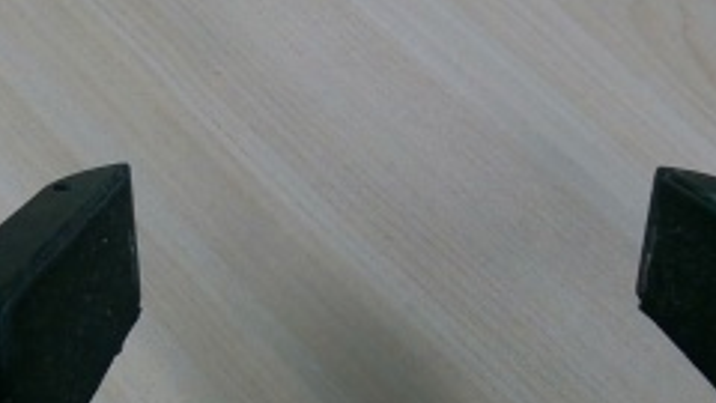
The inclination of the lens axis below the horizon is 75 deg.
